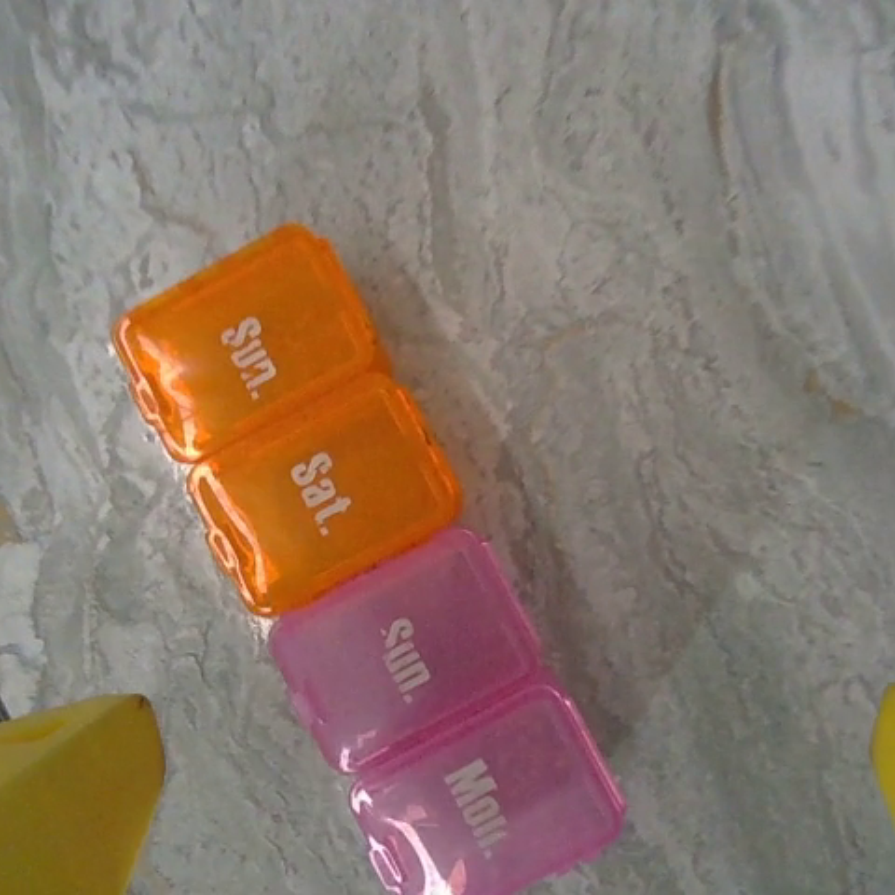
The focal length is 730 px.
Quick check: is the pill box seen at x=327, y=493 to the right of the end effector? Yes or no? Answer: no
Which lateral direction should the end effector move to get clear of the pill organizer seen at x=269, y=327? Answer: right
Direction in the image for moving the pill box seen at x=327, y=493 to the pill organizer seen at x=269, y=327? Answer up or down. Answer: up
